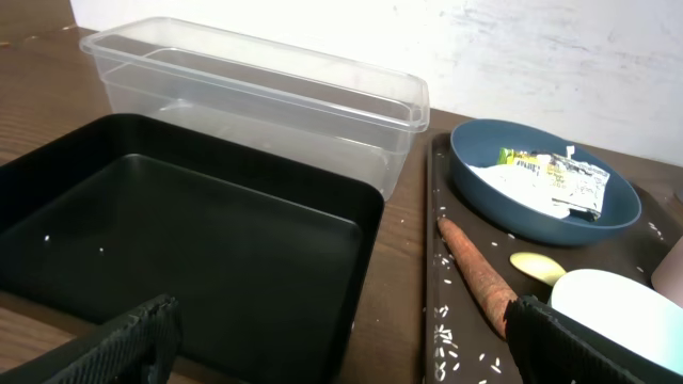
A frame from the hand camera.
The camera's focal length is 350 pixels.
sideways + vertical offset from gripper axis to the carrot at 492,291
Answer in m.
0.112 metres to the right, 0.109 metres down
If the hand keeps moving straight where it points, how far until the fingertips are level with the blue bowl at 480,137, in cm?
~35.7 centimetres
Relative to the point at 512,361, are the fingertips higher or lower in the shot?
higher
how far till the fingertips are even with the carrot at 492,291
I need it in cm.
~13.1 centimetres
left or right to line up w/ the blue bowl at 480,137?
right
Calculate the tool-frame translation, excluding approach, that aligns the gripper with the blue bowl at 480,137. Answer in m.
0.174 metres to the right, 0.058 metres down
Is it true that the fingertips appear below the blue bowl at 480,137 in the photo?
yes
